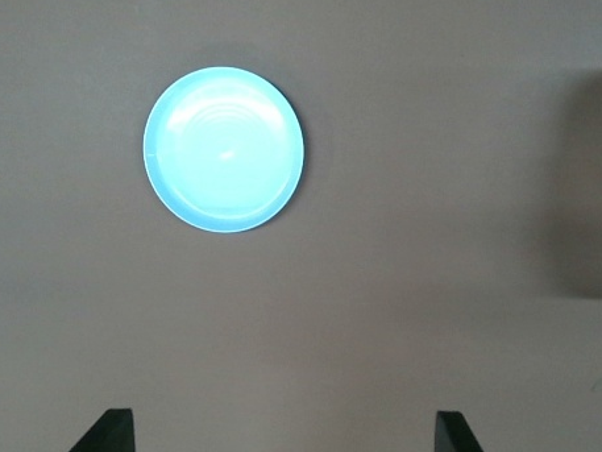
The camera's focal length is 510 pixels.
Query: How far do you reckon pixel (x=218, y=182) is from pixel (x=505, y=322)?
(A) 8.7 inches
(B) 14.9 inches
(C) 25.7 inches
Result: B
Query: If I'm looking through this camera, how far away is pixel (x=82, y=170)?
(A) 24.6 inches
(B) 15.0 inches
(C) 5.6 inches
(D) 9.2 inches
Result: A
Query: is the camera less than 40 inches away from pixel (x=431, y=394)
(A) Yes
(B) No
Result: A
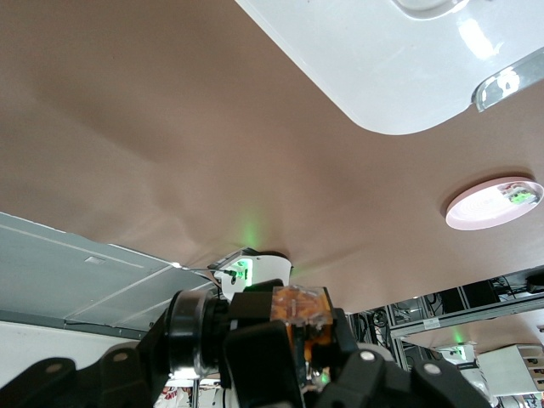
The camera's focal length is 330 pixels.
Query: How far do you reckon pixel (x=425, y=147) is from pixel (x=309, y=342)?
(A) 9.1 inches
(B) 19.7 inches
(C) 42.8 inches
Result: B
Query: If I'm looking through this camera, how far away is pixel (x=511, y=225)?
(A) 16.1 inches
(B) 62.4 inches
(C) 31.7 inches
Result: C
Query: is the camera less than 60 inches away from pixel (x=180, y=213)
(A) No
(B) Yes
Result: B
